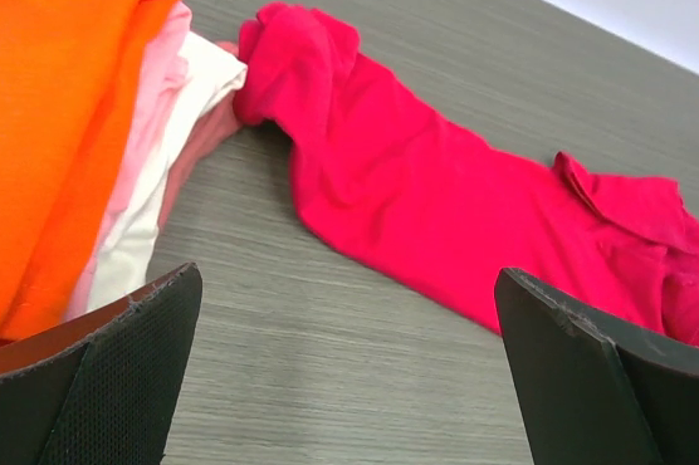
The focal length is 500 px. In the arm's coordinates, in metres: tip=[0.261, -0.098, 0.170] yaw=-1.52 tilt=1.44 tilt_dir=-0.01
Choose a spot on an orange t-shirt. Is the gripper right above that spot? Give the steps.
Orange t-shirt: pixel (59, 19)
Where the gripper would land: (243, 389)
Gap right in the image ~ -0.112 m
Gap up in the image ~ 0.109 m
Image right, in the arm's axes = (cos(yaw), sin(yaw)) = (cos(-1.52), sin(-1.52)) = (0.051, -0.999)
Image up, in the arm's axes = (-sin(yaw), cos(yaw)) = (0.999, 0.051)
Move = gap right * image right + gap up * image up = -0.112 * (0.051, -0.999) + 0.109 * (0.999, 0.051) = (0.103, 0.117) m
Target = tip + move = (0.261, -0.098) + (0.103, 0.117) = (0.364, 0.019) m
Length of the move = sqrt(0.103**2 + 0.117**2) = 0.156 m
Lined up (within 0.02 m)? 0.156 >= 0.02, so no
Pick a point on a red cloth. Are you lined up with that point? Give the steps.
Red cloth: pixel (401, 189)
Where the gripper would land: (243, 389)
Gap right in the image ~ 0.099 m
Gap up in the image ~ 0.152 m
Image right, in the arm's axes = (cos(yaw), sin(yaw)) = (cos(-1.52), sin(-1.52)) = (0.051, -0.999)
Image up, in the arm's axes = (-sin(yaw), cos(yaw)) = (0.999, 0.051)
Move = gap right * image right + gap up * image up = 0.099 * (0.051, -0.999) + 0.152 * (0.999, 0.051) = (0.157, -0.091) m
Target = tip + move = (0.261, -0.098) + (0.157, -0.091) = (0.418, -0.189) m
Length of the move = sqrt(0.157**2 + (-0.091)**2) = 0.181 m
Lined up (within 0.02 m)? 0.181 >= 0.02, so no
